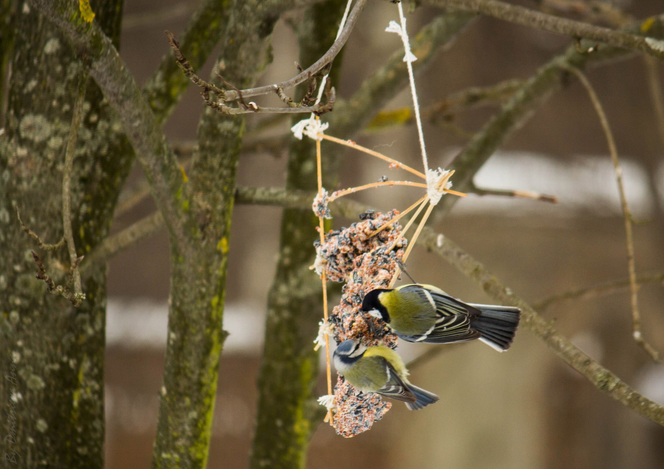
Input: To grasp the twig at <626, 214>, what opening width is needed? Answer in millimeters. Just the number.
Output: 6
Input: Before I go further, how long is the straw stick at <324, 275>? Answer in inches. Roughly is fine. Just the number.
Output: 10
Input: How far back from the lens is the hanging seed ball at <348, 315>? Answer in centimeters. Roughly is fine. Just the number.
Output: 67
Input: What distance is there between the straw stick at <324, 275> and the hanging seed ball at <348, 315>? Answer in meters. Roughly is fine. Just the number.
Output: 0.05
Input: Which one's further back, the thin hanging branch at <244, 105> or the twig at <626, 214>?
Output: twig
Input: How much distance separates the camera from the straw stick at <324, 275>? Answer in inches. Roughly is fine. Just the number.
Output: 27
